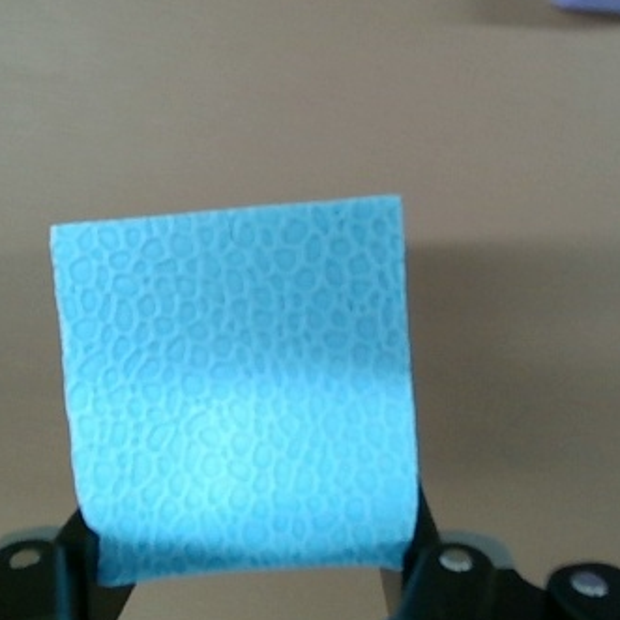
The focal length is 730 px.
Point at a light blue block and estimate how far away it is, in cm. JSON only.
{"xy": [238, 349], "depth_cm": 11.7}
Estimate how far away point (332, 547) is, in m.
0.12
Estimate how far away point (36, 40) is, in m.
0.31
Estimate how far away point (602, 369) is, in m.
0.34
